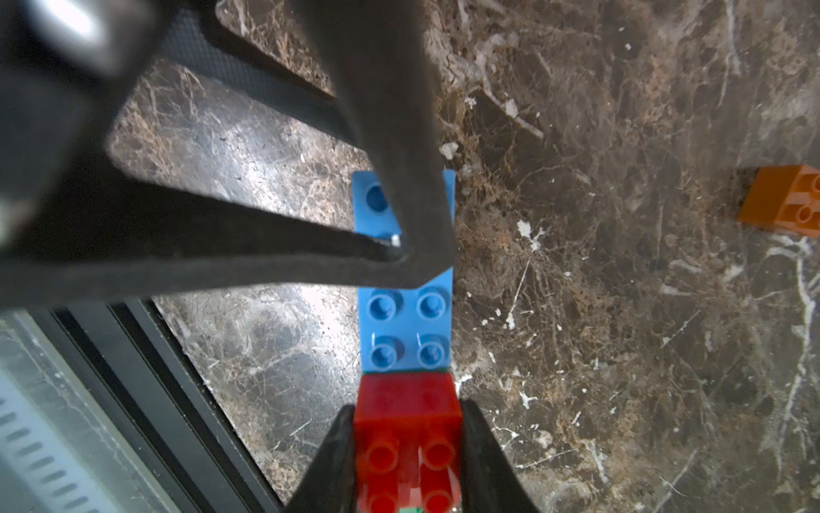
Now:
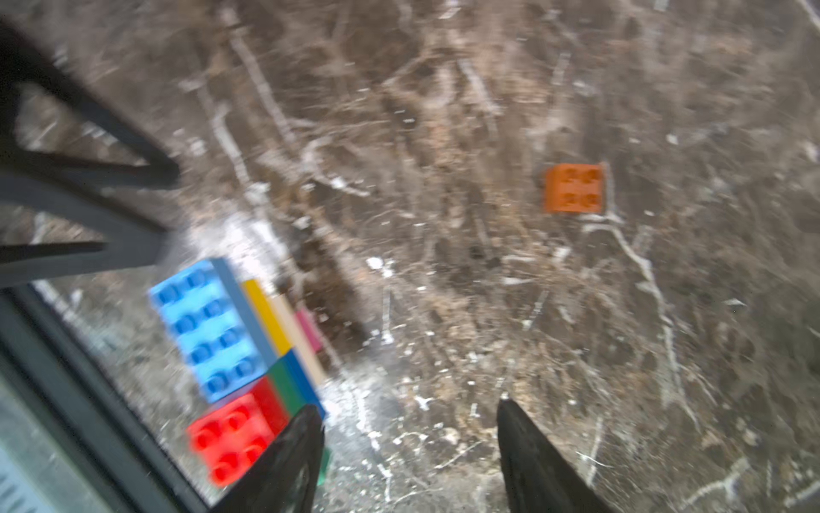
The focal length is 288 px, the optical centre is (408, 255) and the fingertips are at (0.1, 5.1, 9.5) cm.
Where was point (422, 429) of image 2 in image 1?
[516, 427]
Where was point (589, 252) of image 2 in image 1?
[761, 278]
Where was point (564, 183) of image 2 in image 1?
[800, 191]
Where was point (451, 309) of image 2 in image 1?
[592, 306]
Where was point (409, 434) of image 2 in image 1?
[500, 429]
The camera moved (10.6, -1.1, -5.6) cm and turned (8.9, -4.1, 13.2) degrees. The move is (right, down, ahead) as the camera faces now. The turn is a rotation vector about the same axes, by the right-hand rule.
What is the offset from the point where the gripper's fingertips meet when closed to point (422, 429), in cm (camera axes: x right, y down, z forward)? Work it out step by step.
Match in image 1: (516, 427)
Lens distortion: small
With the camera's turn undone = (516, 427) rotated by (-8.9, 4.1, -13.2) degrees = (602, 464)
Shift in x = 602 - 422 = 180 px
Pixels from centre = 602 - 408 = 194 px
Depth = (focal length * move right - pixels from centre * move ahead) / shift = (288 * 10.6 - 194 * (-5.6)) / 180 = (3052.8 - (-1086.4)) / 180 = 4139.2 / 180 = 23.0 cm
Right of the camera: about 1.1 cm
Down from the camera: about 13.0 cm
From the fingertips = (right, down, depth) - fingertips = (1.1, 13.0, 23.0) - (0.1, 5.1, 9.5) = (1.0, 7.9, 13.5) cm
Between the fingers? no
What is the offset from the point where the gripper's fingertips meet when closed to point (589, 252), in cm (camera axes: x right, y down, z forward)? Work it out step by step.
Match in image 1: (761, 278)
Lens distortion: small
With the camera's turn undone = (761, 278) rotated by (-8.9, 4.1, -13.2) degrees = (819, 235)
Shift in x = 819 - 589 = 230 px
Pixels from centre = 819 - 408 = 411 px
Depth = (focal length * move right - pixels from centre * move ahead) / shift = (288 * 10.6 - 411 * (-5.6)) / 230 = (3052.8 - (-2301.6)) / 230 = 5354.4 / 230 = 23.3 cm
Right of the camera = (x - centre x) * depth / focal length = (589 - 408) * 23.3 / 288 = 14.6 cm
Down from the camera = (y - centre y) * depth / focal length = (252 - 255) * 23.3 / 288 = -0.2 cm
From the fingertips = (right, down, depth) - fingertips = (14.6, -0.2, 23.3) - (0.1, 5.1, 9.5) = (14.5, -5.3, 13.8) cm
Between the fingers? no
